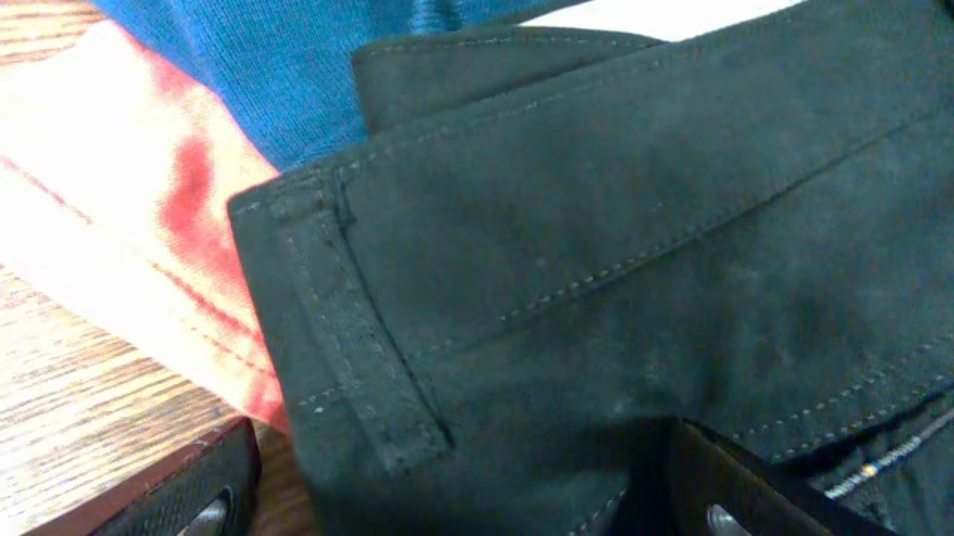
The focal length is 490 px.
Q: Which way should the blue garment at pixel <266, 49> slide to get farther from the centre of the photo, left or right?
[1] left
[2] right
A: 1
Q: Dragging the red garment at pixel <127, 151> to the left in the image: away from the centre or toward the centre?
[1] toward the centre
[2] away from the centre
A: 2
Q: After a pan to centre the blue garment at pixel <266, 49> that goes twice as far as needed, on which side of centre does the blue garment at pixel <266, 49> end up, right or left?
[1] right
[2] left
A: 1
